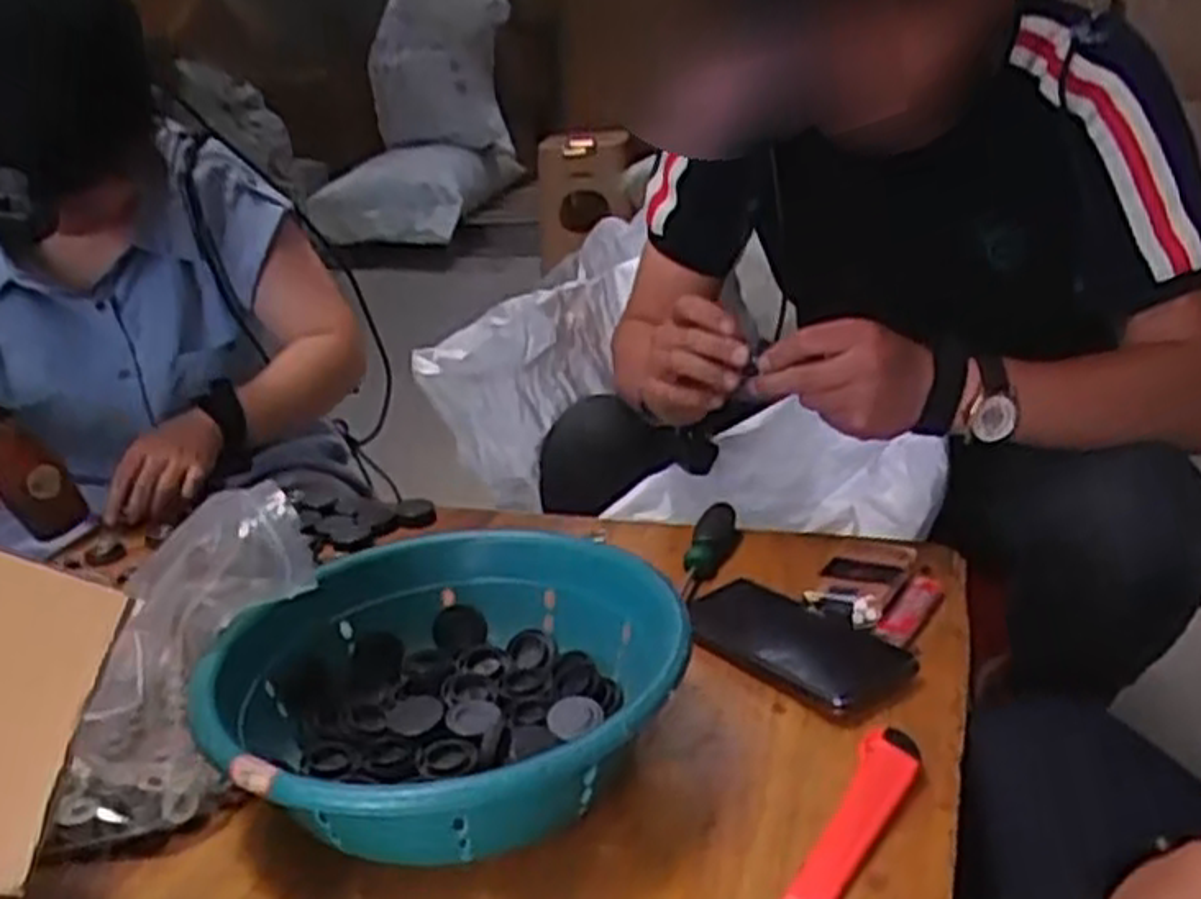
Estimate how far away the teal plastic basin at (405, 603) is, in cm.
63.3
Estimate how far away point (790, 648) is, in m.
0.712
